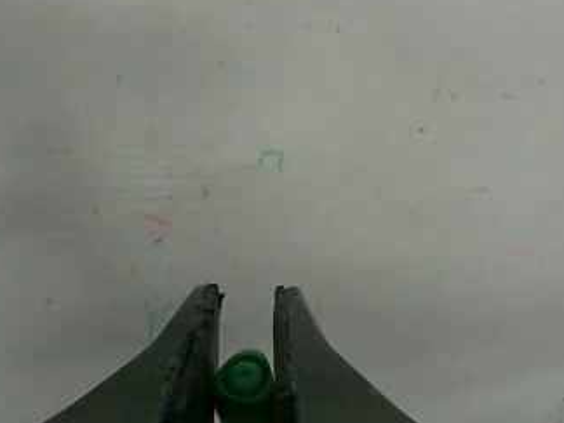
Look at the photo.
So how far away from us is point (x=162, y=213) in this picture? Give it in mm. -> 290
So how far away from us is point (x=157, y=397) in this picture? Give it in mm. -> 87
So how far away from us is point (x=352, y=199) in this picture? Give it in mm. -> 354
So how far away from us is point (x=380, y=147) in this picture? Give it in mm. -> 352
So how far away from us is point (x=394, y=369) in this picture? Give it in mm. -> 424
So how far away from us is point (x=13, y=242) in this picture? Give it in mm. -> 257
